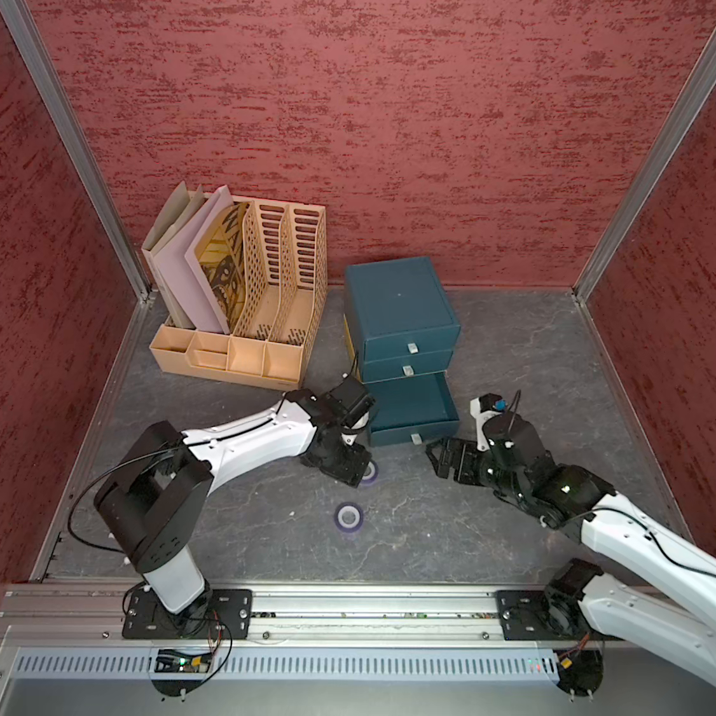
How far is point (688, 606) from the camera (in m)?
0.480
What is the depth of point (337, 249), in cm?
117.5
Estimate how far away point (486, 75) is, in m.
0.851
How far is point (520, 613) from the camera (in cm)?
75.4
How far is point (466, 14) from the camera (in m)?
0.770
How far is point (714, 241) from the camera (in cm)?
83.7
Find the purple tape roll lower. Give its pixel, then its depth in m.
(348, 517), 0.857 m
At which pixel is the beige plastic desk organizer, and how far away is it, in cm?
(288, 255), 112.0 cm
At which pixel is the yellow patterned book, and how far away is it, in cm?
(221, 255), 98.7 cm
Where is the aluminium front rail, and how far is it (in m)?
(298, 634), 0.748 m
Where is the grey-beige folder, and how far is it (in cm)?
(184, 202), 96.8 cm
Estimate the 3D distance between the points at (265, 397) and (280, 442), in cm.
46.2
